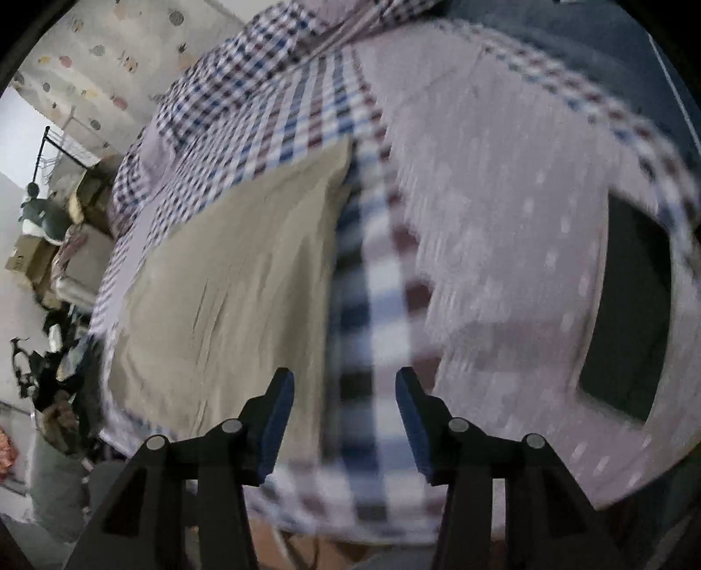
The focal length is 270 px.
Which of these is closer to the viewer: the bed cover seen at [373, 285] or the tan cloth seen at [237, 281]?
The bed cover
